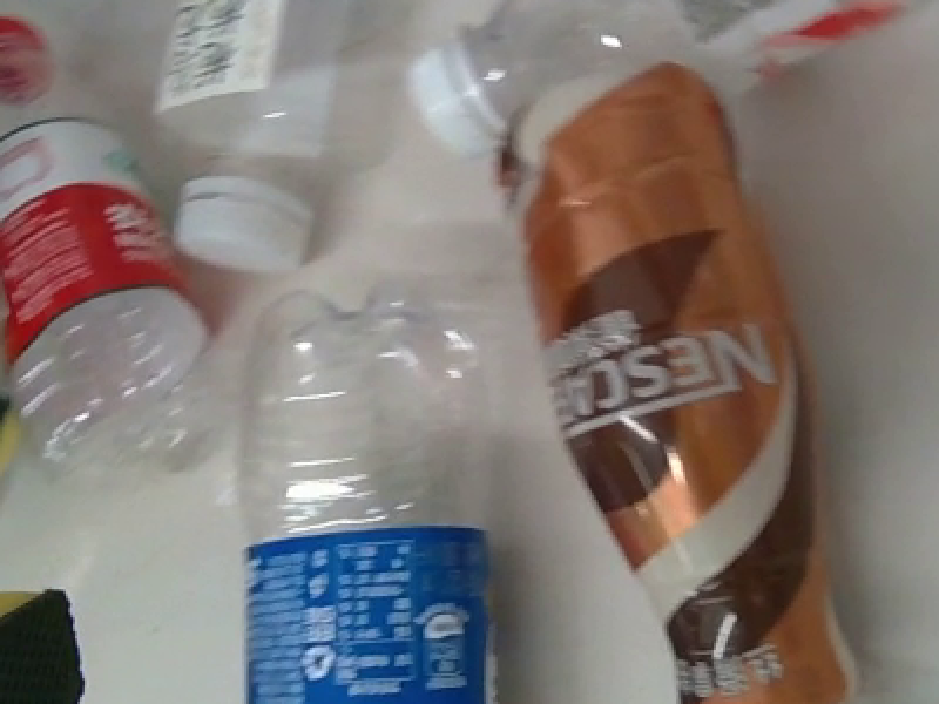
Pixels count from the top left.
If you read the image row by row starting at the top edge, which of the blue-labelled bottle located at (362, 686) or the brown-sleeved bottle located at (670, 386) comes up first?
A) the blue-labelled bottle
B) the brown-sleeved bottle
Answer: B
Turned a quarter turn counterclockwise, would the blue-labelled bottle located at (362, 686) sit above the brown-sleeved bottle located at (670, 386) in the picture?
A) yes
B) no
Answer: B
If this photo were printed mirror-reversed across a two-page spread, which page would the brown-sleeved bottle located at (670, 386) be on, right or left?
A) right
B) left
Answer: B
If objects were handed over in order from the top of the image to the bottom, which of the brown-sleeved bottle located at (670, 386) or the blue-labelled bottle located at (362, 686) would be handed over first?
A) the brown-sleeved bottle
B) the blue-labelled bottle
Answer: A
